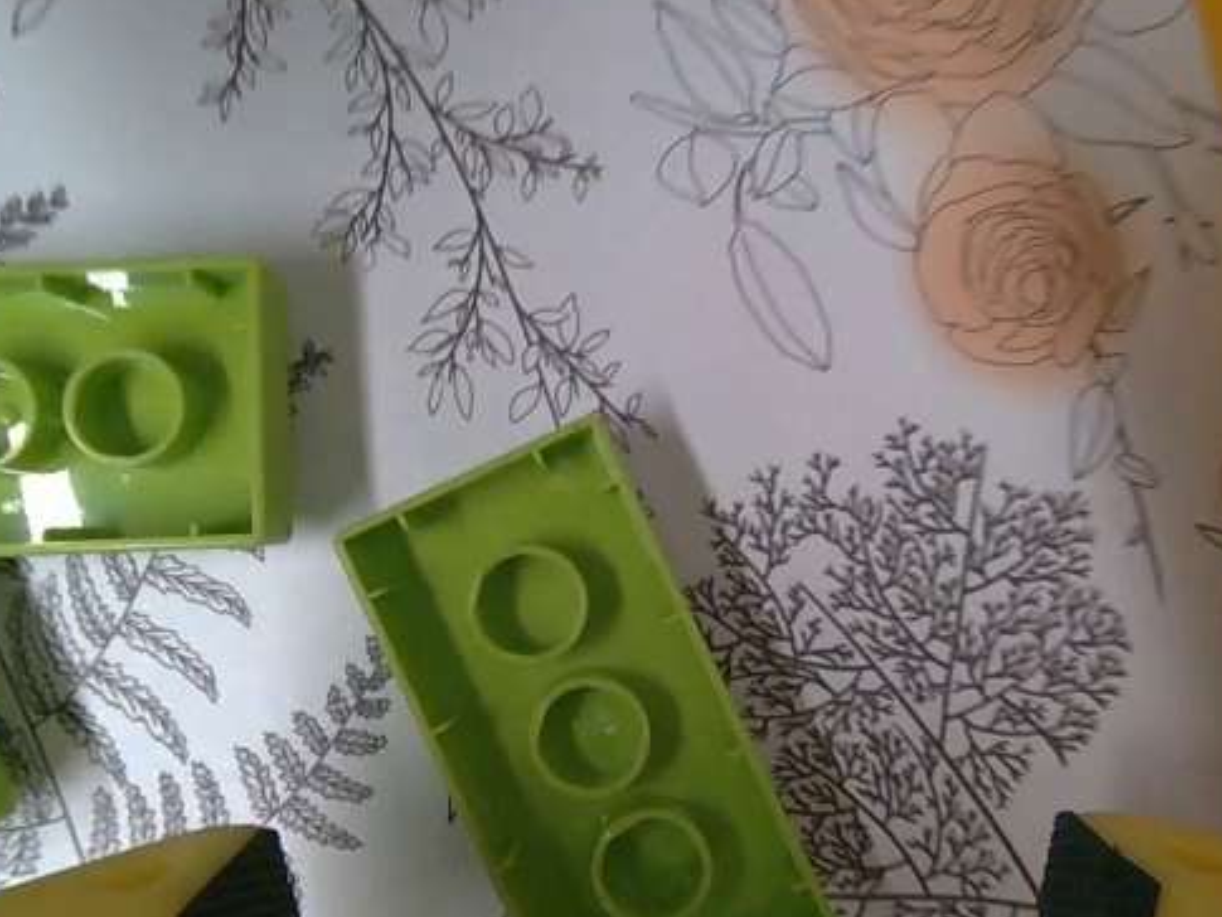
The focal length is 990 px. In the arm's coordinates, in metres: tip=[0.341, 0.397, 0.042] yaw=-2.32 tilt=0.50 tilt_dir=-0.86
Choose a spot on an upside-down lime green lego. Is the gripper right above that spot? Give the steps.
Upside-down lime green lego: at (588, 734)
Where the gripper would land: (660, 823)
Gap right in the image ~ -0.008 m
Gap up in the image ~ 0.010 m
Image right, in the arm's axes = (cos(yaw), sin(yaw)) = (cos(-2.32), sin(-2.32)) = (-0.681, -0.732)
Image up, in the arm's axes = (-sin(yaw), cos(yaw)) = (0.732, -0.681)
Move = gap right * image right + gap up * image up = -0.008 * (-0.681, -0.732) + 0.010 * (0.732, -0.681) = (0.013, -0.001) m
Goal = tip + move = (0.341, 0.397) + (0.013, -0.001) = (0.354, 0.396) m
Length of the move = sqrt(0.013**2 + (-0.001)**2) = 0.013 m
Lined up (within 0.02 m)? 0.013 < 0.02, so yes
